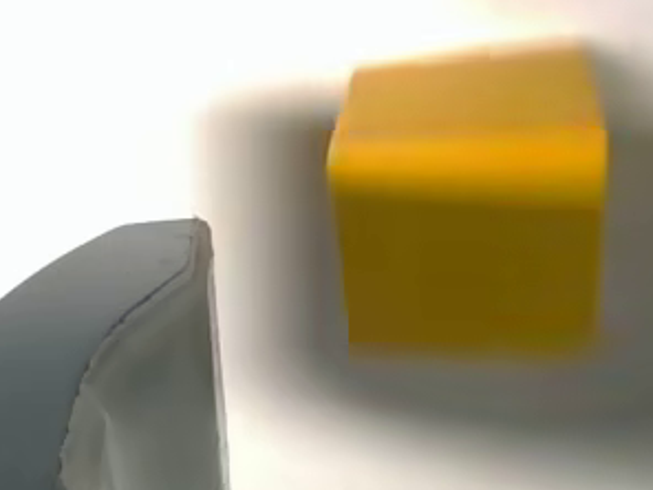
The yellow cube: how wide (cm)?
Answer:
3.9 cm.
Can you tell how far the yellow cube is from the camera (cm)?
Answer:
12.8 cm.
